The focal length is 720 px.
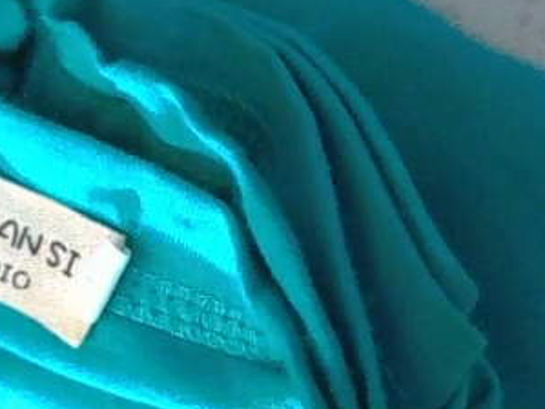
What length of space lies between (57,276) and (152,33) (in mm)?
35

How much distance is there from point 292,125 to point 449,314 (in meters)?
0.031

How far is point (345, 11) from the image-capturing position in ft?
0.618

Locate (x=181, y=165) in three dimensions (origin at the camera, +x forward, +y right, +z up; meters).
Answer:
(0.097, -0.012, 0.005)

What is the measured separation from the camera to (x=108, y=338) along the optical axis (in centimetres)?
10.3

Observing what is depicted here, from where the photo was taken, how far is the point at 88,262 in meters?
0.100

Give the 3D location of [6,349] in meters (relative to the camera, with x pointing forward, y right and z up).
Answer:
(0.116, -0.040, -0.022)

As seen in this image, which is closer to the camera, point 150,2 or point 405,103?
point 150,2

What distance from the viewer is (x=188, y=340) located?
0.330 feet

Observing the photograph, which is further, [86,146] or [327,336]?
[86,146]

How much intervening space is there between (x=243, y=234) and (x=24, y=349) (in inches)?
1.61

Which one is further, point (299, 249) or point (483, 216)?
point (483, 216)

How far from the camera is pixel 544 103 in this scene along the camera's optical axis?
164 mm

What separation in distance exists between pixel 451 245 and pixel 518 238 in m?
0.016

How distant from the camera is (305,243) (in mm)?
85

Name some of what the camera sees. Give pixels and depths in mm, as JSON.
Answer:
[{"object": "white sewn-in label", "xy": [10, 241], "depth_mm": 105}, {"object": "stacked folds", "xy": [372, 269], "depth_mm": 88}]

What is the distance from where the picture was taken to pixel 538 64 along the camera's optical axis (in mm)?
168

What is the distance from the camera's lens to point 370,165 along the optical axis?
0.095m
